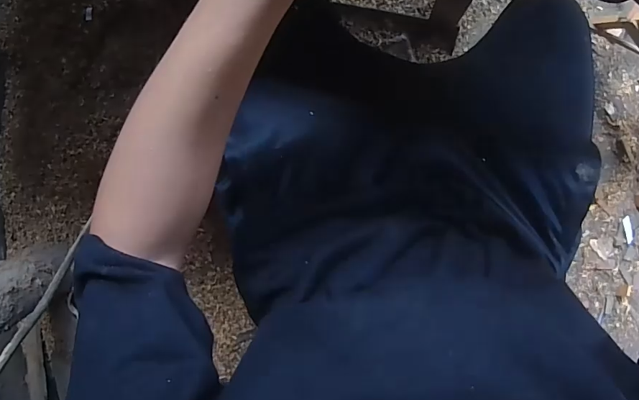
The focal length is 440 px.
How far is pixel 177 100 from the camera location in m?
0.23

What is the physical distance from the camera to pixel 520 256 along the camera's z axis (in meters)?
0.39

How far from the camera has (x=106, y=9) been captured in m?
0.91

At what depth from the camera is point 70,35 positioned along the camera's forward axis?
36.11 inches

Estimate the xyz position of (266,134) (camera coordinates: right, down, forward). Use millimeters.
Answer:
(-52, -62, 428)

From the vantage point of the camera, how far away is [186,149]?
0.798 ft

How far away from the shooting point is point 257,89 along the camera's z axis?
17.16 inches

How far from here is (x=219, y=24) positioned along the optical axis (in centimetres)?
21.3

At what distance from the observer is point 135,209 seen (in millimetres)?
247

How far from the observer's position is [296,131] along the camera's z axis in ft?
1.40
